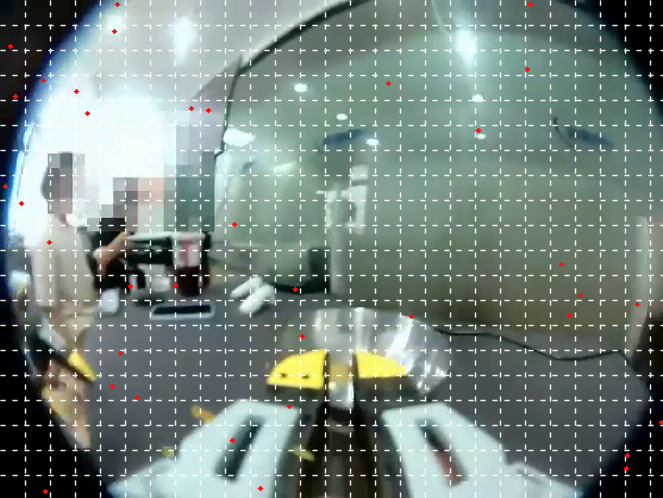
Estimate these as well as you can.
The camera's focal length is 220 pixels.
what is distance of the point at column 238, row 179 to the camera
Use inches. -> 43.6
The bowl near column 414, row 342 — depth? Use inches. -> 9.3
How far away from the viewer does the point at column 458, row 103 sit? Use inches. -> 17.2
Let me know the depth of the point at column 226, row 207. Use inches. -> 47.8
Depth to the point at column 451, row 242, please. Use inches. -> 19.6
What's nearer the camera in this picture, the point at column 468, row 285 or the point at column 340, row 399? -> point at column 340, row 399
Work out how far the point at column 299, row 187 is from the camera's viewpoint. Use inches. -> 32.0
